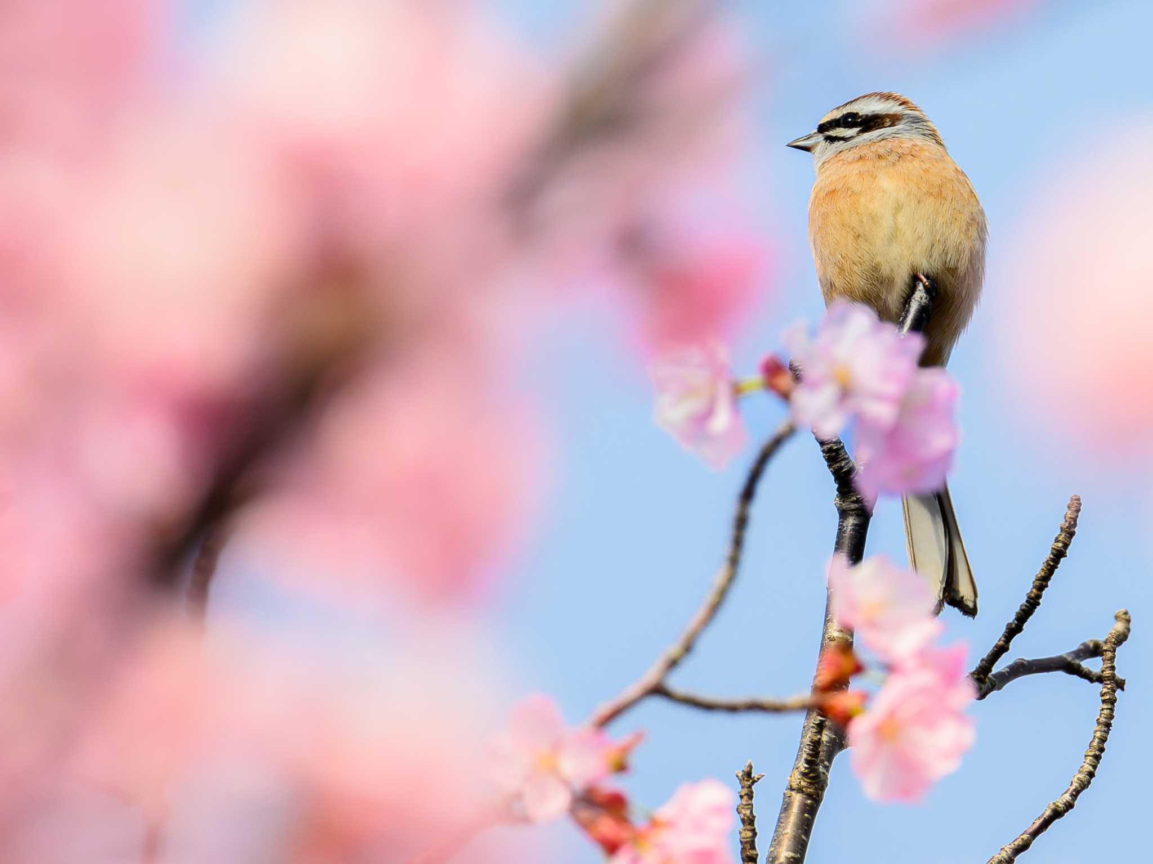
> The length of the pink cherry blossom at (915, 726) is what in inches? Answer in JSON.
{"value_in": 2.0}
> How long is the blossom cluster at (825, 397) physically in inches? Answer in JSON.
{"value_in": 3.3}
